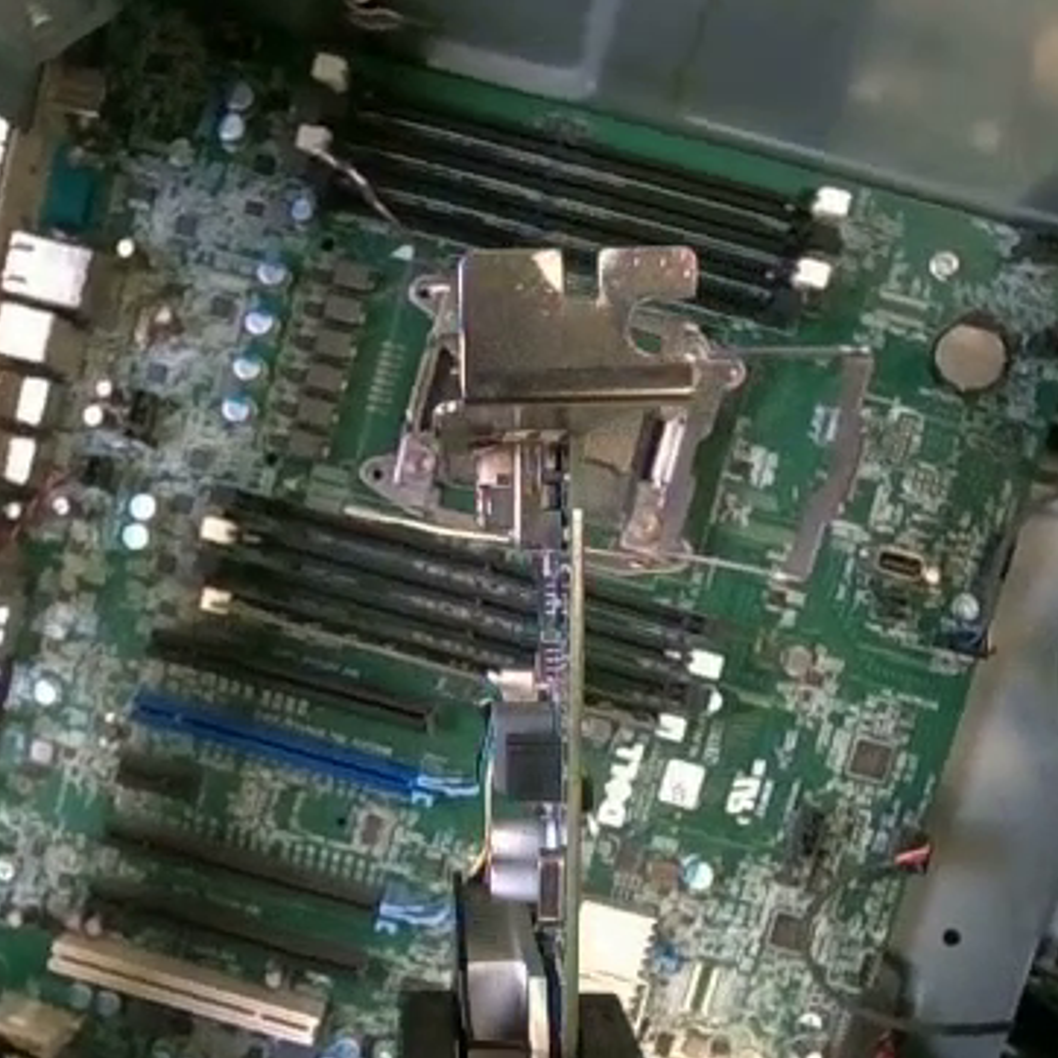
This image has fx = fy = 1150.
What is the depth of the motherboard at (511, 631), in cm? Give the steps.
Actual size ≈ 29.3 cm
Edge pixels: (7, 500), (949, 746)
Size in pixels = √((949 - 7)² + (746 - 500)²) = 974 px
Distance = focal length · actual size / size in pixels = 1150 · 29.3 / 974 = 34.6 cm
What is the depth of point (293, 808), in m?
0.36
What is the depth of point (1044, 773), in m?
0.35
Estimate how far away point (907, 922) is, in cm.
36.3
